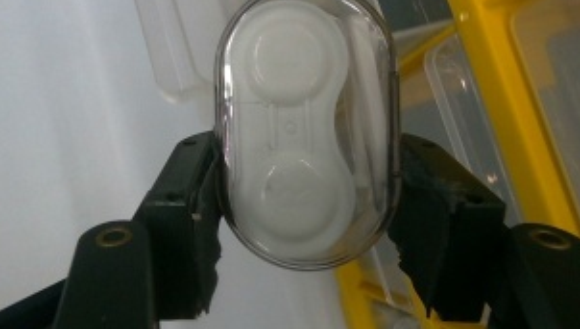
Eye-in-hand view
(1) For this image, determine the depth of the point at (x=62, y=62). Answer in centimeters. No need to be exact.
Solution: It's about 30 cm away.
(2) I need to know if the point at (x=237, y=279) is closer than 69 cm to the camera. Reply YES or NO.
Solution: YES.
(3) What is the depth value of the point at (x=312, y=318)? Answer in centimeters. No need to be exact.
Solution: I'd say 33 cm.
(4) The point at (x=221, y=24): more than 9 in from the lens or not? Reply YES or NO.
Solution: YES.
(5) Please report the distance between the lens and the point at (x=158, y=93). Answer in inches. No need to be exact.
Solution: Its depth is about 13 in.
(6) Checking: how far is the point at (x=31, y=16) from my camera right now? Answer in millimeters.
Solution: Approximately 302 mm.
